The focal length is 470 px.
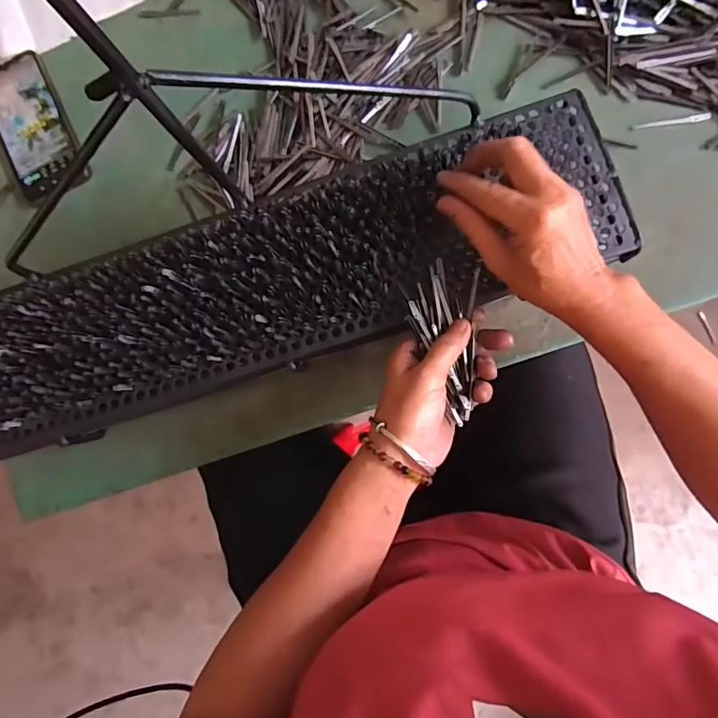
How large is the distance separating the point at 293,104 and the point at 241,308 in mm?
236

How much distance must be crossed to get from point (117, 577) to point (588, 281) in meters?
1.30

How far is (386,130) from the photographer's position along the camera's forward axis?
44.9cm

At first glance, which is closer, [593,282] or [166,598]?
[593,282]

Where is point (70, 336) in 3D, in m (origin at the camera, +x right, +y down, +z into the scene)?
(-0.240, -0.020, 0.390)

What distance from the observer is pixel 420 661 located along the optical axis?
0.25 m

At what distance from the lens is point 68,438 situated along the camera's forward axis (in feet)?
1.36

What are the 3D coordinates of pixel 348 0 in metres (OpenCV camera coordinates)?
(-0.010, -0.371, 0.459)

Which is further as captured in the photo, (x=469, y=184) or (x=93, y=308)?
(x=93, y=308)

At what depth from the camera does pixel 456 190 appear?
31.4 cm

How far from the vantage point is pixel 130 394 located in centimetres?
40.1

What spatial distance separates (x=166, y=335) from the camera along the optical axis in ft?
1.26

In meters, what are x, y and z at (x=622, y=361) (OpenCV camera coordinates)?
(0.178, 0.001, 0.312)

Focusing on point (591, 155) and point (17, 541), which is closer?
point (591, 155)

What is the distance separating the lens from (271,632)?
0.31 meters

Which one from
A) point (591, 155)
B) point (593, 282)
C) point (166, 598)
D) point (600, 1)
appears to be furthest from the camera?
point (166, 598)

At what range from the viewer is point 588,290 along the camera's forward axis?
0.30 m

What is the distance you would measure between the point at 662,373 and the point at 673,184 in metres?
0.23

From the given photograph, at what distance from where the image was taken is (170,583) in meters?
1.08

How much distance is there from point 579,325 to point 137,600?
117.4 cm

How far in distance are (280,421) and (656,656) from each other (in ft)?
1.07

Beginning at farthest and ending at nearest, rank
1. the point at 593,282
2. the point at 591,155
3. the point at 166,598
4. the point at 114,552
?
the point at 114,552
the point at 166,598
the point at 591,155
the point at 593,282

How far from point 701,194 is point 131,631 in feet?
4.37
